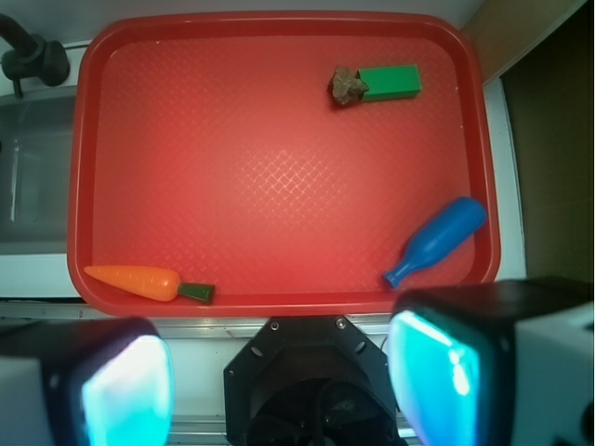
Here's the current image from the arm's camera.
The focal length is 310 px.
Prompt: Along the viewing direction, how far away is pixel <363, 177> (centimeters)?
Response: Approx. 30.1 centimetres.

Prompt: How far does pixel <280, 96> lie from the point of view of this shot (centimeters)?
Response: Approx. 30.6 centimetres.

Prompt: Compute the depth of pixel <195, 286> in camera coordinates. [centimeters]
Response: Approx. 27.6 centimetres.

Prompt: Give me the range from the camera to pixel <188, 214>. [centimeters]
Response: Approx. 29.3 centimetres.

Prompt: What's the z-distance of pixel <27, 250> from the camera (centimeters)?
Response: Approx. 29.6 centimetres.

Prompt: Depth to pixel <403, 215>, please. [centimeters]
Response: Approx. 29.8 centimetres.

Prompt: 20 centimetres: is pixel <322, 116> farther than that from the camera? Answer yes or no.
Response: Yes.

